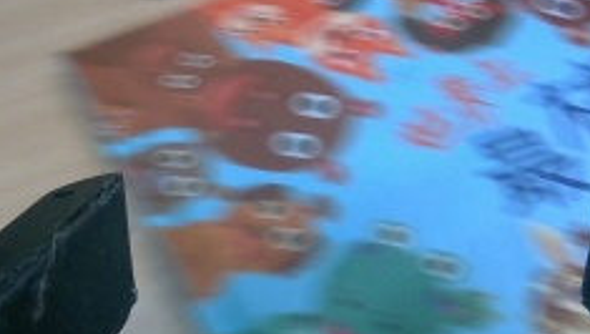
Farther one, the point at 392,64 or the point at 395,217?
the point at 392,64
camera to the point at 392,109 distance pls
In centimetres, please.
roughly 16.4 cm
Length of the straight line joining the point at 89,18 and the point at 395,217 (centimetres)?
roughly 13.4 cm
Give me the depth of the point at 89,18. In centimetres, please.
roughly 20.1 cm
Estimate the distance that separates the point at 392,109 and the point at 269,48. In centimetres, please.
roughly 4.5 cm
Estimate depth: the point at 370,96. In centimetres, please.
roughly 16.7 cm
